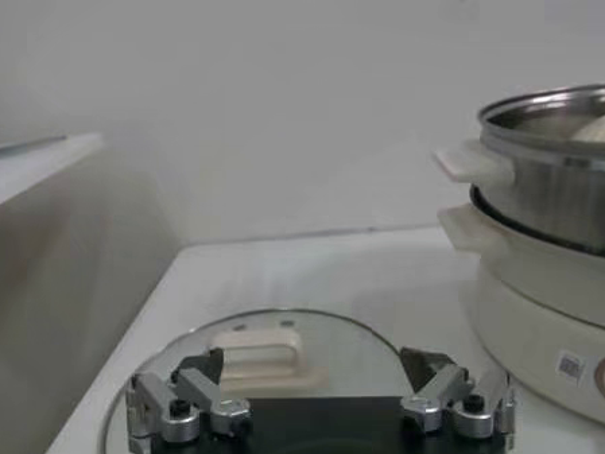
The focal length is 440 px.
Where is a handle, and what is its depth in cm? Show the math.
Location: (472, 165)
Edge pixels: (439, 164), (512, 164)
Size in pixels = 512 - 439 = 73 px
Physical size ≈ 5.5 cm
Depth = focal length × physical size / size in pixels = 440 × 5.5 / 73 = 33.2 cm
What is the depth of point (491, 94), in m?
0.626
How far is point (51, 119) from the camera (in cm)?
67.3
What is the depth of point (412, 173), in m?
0.683
